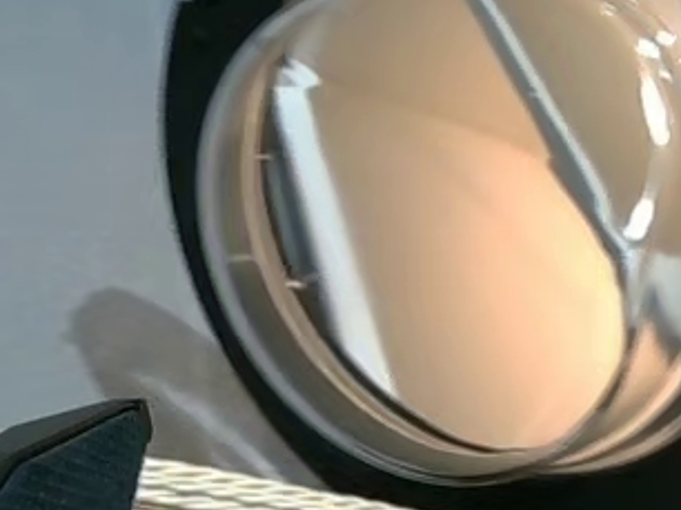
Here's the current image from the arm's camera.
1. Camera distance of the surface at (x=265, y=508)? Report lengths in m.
Around 0.293 m
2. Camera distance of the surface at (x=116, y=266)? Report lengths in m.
Around 0.903 m
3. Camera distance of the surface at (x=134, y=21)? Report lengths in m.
Around 1.258 m
